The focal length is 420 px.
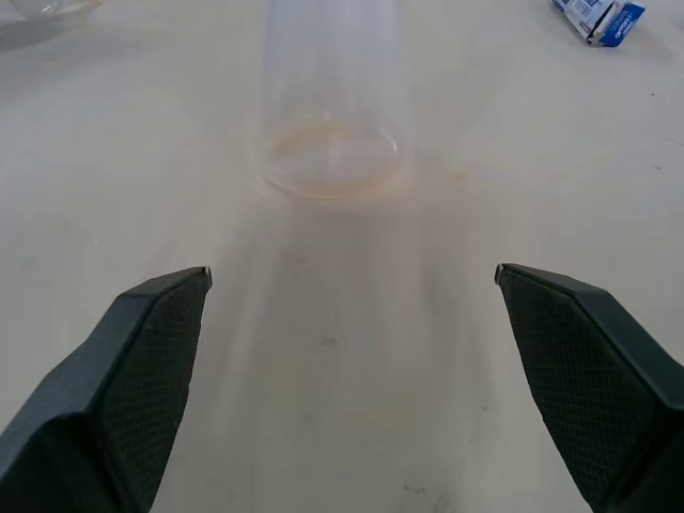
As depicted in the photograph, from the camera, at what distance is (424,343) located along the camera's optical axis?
15.5 cm

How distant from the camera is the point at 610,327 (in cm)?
6.7

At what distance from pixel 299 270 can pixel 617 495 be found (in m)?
0.14

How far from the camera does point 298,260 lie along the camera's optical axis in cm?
18.7

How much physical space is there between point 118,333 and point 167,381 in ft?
0.04

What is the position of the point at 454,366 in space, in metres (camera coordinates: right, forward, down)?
(0.042, 0.149, 0.039)

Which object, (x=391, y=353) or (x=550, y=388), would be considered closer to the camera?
(x=550, y=388)

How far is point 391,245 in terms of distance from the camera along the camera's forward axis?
0.19 metres

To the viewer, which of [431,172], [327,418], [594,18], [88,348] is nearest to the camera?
[88,348]

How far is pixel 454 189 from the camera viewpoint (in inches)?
8.82

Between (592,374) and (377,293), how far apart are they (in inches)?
4.24

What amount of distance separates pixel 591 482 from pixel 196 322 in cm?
8.0

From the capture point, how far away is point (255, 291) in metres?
0.17

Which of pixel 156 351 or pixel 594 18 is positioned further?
pixel 594 18

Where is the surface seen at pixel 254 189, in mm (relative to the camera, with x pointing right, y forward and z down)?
(-43, 223, -35)

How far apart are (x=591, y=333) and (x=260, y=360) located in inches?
4.32

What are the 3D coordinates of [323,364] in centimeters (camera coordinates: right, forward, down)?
(-0.4, 14.9, 3.9)

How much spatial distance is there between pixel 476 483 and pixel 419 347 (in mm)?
47

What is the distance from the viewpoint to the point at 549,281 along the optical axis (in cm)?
8.2

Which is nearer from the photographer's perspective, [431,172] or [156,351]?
[156,351]

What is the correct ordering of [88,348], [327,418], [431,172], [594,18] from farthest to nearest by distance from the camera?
[594,18] → [431,172] → [327,418] → [88,348]

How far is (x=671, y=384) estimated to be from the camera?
58 mm

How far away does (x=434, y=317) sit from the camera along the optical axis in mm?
163
